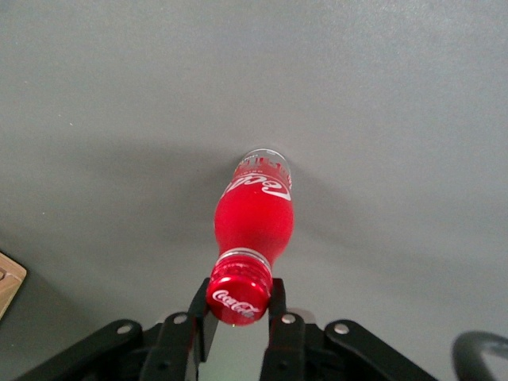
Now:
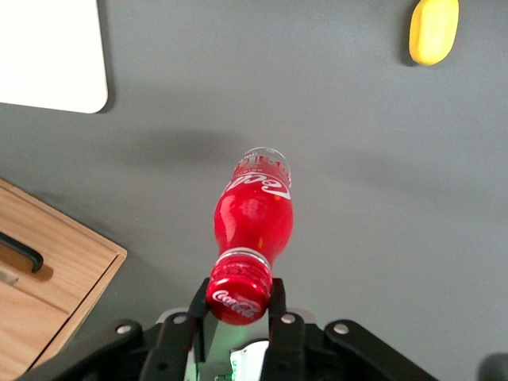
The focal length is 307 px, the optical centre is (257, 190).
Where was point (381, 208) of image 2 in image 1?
[464, 200]
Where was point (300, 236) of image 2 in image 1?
[316, 252]
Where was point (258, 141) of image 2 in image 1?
[244, 64]
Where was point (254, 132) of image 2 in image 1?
[237, 46]
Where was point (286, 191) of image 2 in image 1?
moved
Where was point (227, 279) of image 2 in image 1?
moved
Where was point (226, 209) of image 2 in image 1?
moved
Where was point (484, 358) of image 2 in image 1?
out of view
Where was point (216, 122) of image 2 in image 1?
[169, 25]
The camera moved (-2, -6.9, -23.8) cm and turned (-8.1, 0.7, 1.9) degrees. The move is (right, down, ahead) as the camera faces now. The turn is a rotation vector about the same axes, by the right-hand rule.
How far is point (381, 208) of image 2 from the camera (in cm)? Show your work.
Match in image 1: (464, 200)
Lens distortion: small
Corrected for the turn = (464, 200) rotated by (8.1, -0.7, -1.9) degrees = (459, 150)
Shift in x = 459 - 381 = 78 px
Pixels from centre = 459 - 257 = 202 px
Depth = (focal length · move right - pixels from centre · move ahead) / shift = (307 · (-2) - 202 · (-23.8)) / 78 = (-614 - (-4807.6)) / 78 = 4193.6 / 78 = 53.8 cm
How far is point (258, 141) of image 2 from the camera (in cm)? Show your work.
Match in image 1: (244, 64)
Lens distortion: small
Corrected for the turn = (244, 64) rotated by (8.1, -0.7, -1.9) degrees = (234, 10)
Shift in y = 10 - 141 = -131 px
Pixels from centre = 10 - 190 = -180 px
Depth = (focal length · move down - pixels from centre · move ahead) / shift = (307 · (-6.9) - (-180) · (-23.8)) / (-131) = (-2118.3 - 4284) / (-131) = -6402.3 / (-131) = 48.9 cm
